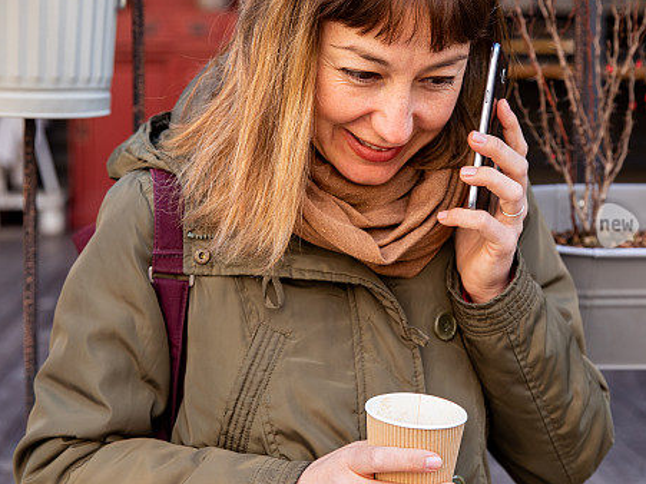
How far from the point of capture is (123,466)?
129cm

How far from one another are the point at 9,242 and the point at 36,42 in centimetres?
476

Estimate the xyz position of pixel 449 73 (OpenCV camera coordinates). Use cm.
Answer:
(14, -19, 132)

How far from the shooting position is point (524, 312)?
138 cm

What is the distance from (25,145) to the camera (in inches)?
73.2

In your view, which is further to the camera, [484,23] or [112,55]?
[112,55]

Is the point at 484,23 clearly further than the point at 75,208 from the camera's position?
No

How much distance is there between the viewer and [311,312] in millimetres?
1377

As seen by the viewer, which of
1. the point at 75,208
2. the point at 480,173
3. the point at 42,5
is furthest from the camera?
the point at 75,208

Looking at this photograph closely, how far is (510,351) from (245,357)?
31 cm

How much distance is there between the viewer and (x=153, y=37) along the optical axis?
632 cm

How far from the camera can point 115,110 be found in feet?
21.1

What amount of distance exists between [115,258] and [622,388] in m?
2.80

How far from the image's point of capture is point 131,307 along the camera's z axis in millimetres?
1344

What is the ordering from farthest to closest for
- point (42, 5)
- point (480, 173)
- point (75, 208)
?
1. point (75, 208)
2. point (42, 5)
3. point (480, 173)

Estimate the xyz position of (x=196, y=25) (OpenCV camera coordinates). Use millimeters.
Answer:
(-675, -1163, 6363)

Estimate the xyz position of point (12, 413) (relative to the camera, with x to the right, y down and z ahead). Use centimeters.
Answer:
(-91, 50, 352)

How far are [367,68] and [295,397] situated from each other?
0.38 meters

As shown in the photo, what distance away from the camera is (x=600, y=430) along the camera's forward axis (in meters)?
1.50

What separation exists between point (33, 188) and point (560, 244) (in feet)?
2.69

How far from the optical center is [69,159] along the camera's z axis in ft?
21.9

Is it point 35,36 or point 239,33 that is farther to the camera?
point 35,36

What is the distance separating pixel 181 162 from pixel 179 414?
30 centimetres
